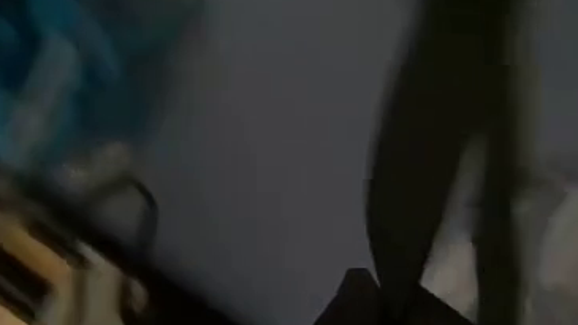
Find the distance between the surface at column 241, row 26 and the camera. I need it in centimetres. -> 28.4 centimetres
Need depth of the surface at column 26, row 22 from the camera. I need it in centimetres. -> 27.5 centimetres
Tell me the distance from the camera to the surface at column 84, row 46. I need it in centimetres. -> 27.0 centimetres
